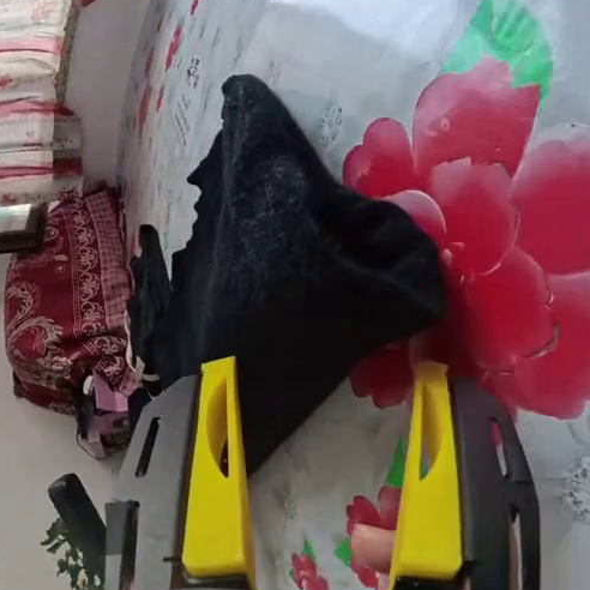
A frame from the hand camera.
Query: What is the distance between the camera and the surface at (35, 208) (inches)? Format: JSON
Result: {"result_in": 54.1}
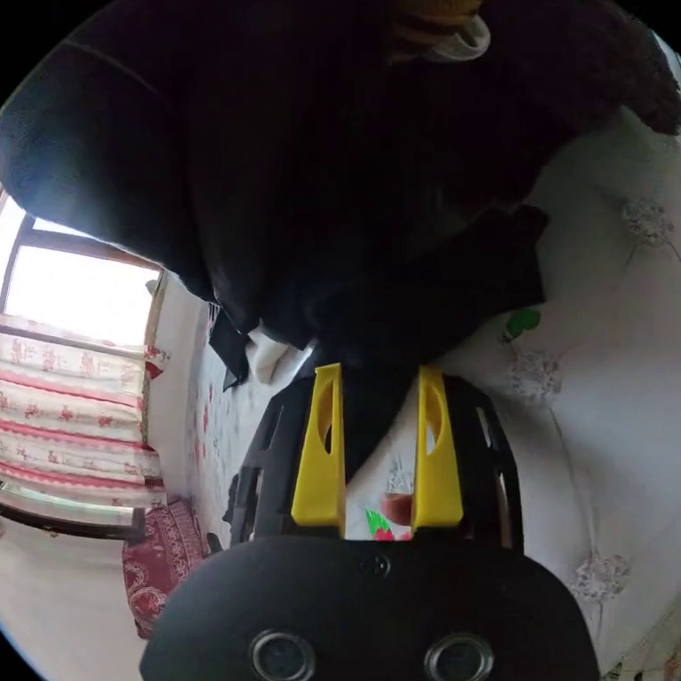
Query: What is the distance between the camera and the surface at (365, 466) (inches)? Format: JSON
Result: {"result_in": 8.6}
